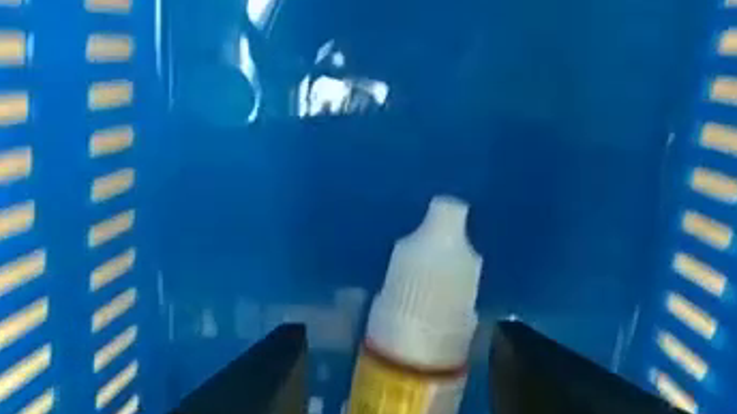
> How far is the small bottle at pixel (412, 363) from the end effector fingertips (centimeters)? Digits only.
0.3
